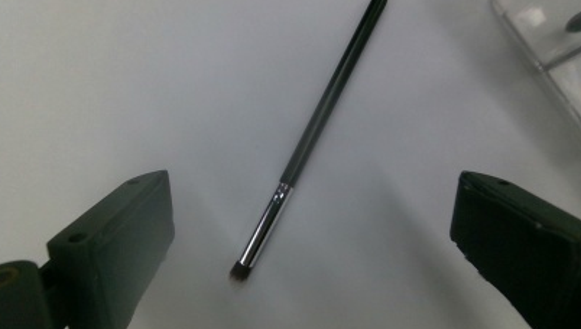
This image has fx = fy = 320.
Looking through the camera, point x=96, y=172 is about 157 mm away.
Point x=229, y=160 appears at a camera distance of 151 mm.
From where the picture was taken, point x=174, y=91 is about 156 mm away.
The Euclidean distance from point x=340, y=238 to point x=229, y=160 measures 64 mm.
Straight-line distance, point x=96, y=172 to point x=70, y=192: 17 mm.
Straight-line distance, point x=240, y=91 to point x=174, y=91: 34 mm.
